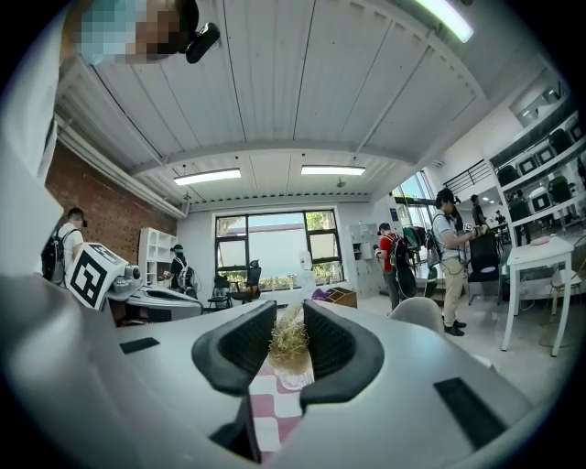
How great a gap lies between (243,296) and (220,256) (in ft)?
5.040

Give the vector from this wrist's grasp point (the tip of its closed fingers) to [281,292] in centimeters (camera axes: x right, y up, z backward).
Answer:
(-23.1, -141.4, -309.7)

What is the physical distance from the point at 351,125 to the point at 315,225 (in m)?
2.740

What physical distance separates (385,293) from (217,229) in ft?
15.675

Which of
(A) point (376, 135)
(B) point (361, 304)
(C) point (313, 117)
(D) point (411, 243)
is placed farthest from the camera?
(D) point (411, 243)

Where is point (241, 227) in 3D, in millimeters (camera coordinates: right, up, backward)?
(-1450, 140, -3870)

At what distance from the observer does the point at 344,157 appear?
7.749ft

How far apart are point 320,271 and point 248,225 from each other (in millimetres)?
2430

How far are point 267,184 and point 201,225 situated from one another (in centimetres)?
221.8

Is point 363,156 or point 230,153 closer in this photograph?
point 230,153

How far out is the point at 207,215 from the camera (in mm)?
3587

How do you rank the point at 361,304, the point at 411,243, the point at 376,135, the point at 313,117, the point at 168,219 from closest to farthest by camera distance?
the point at 313,117 → the point at 376,135 → the point at 361,304 → the point at 168,219 → the point at 411,243

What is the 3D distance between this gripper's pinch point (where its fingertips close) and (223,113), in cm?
213.8

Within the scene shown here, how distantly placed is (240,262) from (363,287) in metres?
3.257

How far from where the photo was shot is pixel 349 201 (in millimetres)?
3936

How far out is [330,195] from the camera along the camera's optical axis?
386.1 cm

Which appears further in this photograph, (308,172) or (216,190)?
(216,190)

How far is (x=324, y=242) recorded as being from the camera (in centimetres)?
392.6

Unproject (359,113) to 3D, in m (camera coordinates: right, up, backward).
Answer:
(0.938, 1.646, -1.437)

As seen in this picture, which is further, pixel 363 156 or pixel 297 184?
pixel 297 184

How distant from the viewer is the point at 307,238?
3.908 metres

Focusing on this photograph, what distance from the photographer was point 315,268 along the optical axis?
372.5cm

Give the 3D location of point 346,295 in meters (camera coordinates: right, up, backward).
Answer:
(0.254, -0.290, -0.579)

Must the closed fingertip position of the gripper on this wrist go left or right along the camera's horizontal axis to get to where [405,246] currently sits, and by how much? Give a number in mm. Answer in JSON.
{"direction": "right", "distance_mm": 1718}

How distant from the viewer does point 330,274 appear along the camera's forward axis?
3.710 m

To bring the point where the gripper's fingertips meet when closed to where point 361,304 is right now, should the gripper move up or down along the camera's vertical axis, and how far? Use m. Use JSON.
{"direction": "down", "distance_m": 1.507}

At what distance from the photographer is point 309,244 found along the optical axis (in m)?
3.876
